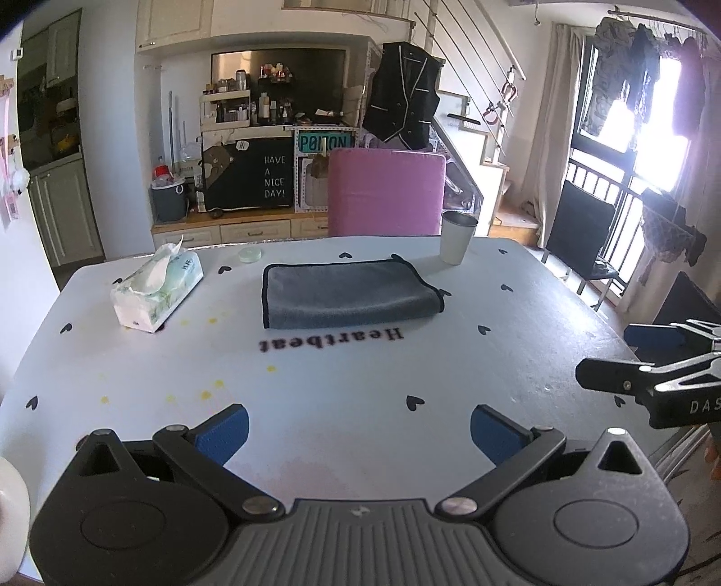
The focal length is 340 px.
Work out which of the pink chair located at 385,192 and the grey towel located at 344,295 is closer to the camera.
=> grey towel
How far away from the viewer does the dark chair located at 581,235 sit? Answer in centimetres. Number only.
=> 152.9
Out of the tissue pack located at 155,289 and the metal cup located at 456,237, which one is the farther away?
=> metal cup
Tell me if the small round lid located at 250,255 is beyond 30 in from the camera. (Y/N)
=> N
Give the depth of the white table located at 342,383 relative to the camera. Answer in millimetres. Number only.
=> 437
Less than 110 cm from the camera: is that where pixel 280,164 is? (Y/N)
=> N
